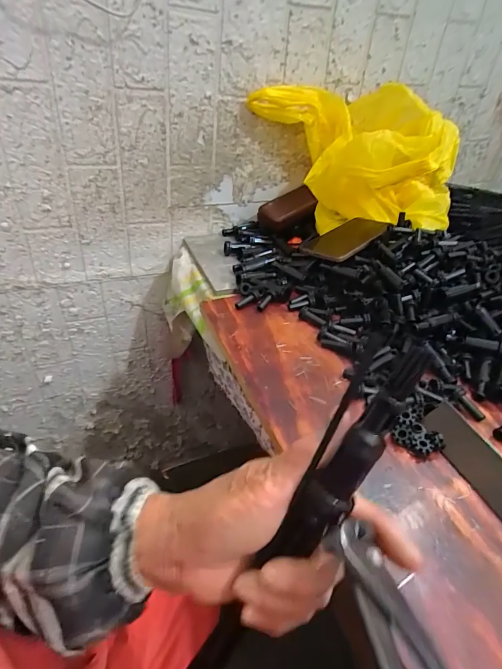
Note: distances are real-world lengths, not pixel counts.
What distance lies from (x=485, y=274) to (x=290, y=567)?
0.503 meters

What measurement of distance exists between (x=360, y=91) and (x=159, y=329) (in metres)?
0.599

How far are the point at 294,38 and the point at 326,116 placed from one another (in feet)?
0.391

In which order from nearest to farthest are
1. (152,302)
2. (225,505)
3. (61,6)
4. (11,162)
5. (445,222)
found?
(225,505)
(61,6)
(11,162)
(445,222)
(152,302)

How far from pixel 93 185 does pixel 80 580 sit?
22.67 inches

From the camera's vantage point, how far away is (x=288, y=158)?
0.700 meters

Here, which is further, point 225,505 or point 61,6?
point 61,6

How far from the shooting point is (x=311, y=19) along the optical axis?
0.570m

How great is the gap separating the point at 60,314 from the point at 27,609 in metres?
0.599

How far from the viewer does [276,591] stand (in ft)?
0.639

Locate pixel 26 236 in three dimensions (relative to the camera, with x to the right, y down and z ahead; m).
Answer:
(-0.365, -0.160, 0.622)

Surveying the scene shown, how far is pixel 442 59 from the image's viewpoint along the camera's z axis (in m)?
0.698

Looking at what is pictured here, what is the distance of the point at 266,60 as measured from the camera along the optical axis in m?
0.590

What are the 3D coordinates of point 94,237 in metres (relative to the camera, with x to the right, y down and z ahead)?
(-0.272, -0.169, 0.665)

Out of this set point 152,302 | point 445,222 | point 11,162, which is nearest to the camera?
point 11,162

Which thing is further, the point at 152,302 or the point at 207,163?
the point at 152,302

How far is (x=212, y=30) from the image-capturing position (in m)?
0.549

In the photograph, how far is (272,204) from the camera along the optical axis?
699 mm

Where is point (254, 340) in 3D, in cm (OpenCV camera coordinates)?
(0.4, 0.8, 48.3)

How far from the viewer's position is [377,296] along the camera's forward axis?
525 mm

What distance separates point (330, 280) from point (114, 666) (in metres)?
0.509

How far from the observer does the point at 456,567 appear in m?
0.290

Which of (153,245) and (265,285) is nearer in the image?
(265,285)
